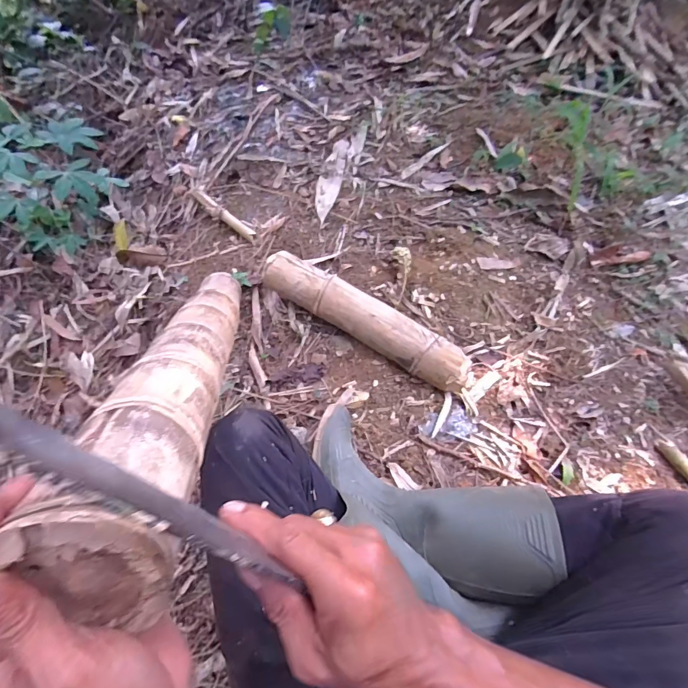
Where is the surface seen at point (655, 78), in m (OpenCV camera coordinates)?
(1.035, -0.882, 1.333)

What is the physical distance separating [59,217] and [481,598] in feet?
4.33

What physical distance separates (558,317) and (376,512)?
0.57 meters

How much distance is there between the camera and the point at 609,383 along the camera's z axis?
761mm

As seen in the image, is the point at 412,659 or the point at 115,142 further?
the point at 115,142

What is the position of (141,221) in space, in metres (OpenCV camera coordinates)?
(-0.611, -0.371, 1.210)

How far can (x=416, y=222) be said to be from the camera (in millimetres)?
959

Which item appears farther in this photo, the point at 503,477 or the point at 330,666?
the point at 503,477

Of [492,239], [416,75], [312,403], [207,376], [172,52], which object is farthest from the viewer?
[172,52]

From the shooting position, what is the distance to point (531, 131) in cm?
113.9

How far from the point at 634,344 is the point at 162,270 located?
108.0 cm

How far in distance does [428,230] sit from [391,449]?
1.693ft

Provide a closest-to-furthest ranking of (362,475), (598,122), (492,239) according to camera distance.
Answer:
(362,475) < (492,239) < (598,122)

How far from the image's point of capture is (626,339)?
815mm

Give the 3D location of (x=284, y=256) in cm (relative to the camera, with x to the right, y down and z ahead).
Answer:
(-12.1, -17.8, 81.9)

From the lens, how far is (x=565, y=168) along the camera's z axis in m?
1.05

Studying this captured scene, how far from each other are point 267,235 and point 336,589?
2.927 ft

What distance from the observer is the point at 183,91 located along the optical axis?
4.631ft

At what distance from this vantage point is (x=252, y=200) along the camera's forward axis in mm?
1076

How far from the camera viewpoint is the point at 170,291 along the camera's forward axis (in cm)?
96.4

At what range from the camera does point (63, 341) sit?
1009mm

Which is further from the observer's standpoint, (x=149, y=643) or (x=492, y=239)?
(x=492, y=239)

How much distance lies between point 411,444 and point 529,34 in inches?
61.75
